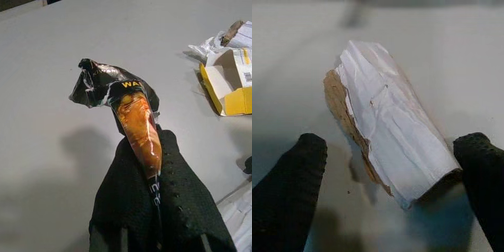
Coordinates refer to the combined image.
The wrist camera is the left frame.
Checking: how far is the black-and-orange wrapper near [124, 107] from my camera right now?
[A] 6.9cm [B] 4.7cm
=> A
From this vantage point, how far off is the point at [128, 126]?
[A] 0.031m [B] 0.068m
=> B
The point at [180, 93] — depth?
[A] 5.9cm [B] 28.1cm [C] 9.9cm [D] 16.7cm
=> B
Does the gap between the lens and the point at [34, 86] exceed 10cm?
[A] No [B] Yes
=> B
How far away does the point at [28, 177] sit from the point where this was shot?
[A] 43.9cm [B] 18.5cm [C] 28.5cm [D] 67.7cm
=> B
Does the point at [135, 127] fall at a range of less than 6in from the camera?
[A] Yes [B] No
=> A
